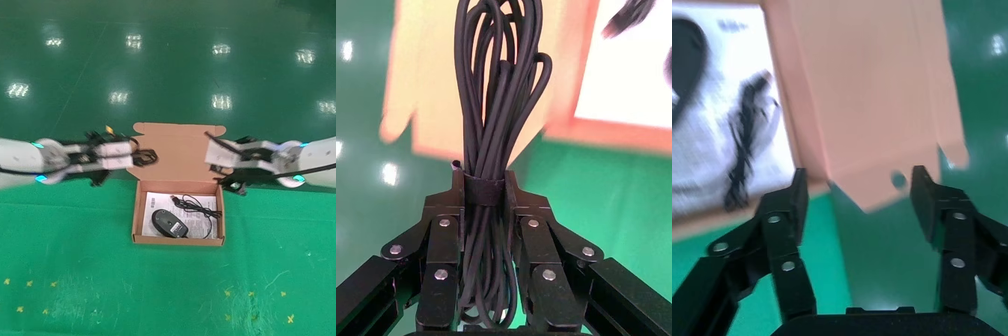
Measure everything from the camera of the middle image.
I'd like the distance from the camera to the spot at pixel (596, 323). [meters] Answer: 0.105 m.
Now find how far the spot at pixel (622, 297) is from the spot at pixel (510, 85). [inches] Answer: 3.6 in.
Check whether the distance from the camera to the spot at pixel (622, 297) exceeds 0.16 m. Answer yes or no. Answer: No.
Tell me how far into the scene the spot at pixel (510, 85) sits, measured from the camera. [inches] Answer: 5.6 in.
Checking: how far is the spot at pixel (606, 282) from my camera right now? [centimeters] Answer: 9.9 cm.
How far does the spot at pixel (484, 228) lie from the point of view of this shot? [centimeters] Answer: 15.3 cm.
